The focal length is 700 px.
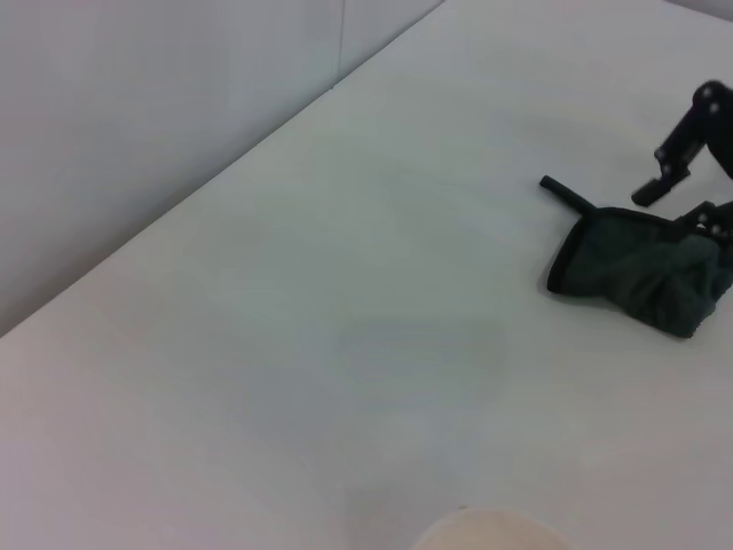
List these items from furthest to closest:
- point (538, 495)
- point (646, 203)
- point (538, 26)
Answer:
point (538, 26) → point (646, 203) → point (538, 495)

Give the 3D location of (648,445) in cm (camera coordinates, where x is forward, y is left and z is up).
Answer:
(37.9, -15.6, -9.0)

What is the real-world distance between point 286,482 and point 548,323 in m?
0.19

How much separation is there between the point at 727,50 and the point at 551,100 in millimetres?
233

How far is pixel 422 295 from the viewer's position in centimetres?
44.0

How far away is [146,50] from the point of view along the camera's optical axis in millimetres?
404

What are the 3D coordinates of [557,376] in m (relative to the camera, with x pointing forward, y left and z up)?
(0.406, -0.115, -0.057)

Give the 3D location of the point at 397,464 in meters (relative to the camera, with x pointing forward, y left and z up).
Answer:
(0.359, -0.020, -0.096)

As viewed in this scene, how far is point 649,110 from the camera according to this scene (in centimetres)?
61.3

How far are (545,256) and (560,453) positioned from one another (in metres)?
0.15

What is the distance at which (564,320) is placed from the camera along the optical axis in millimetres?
436

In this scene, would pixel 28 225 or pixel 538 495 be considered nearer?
pixel 538 495

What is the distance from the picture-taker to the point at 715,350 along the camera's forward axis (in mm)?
430

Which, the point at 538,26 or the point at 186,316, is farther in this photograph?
the point at 538,26

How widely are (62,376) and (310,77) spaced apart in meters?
0.31

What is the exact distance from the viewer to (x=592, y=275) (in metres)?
0.45

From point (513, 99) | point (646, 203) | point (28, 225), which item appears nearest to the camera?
point (28, 225)

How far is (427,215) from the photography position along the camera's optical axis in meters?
0.49

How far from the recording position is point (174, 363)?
0.39 meters

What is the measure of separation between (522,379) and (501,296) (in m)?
0.06

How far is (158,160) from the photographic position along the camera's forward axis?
1.508ft

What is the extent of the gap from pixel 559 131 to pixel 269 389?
1.126 ft

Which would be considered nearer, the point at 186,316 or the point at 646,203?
the point at 186,316
